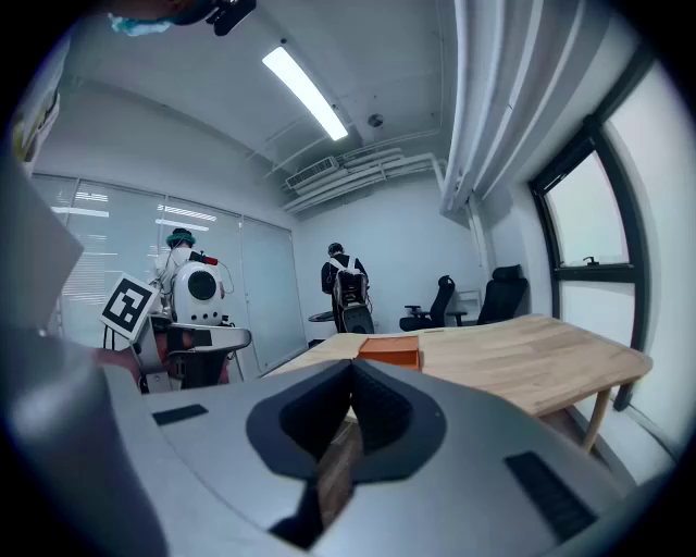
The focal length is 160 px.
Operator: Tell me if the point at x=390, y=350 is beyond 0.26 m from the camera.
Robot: yep
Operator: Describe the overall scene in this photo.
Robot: A wide-angle view shows an office-like room with two people wearing backpack-style equipment. A light wooden table with an orange object on it stands near a window, and black office chairs are behind it. Gripper jaws fill the foreground, and pipes run along the ceiling.
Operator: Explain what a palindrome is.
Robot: A palindrome is a word or phrase that reads the same forwards and backwards, such as "level".
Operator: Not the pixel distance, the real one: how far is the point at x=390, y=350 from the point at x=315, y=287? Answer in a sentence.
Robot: Going straight from the point at x=390, y=350 to the point at x=315, y=287 covers 2.55 m.
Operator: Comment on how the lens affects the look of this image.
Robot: The fisheye lens bends straight lines and leaves dark, rounded corners around the picture.
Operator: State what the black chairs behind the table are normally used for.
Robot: Sitting on, usually at a desk
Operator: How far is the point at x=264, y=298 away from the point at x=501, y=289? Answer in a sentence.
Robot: Measured point to point, the point at x=264, y=298 and the point at x=501, y=289 are 3.03 m apart.
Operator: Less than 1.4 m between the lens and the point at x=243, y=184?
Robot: nope
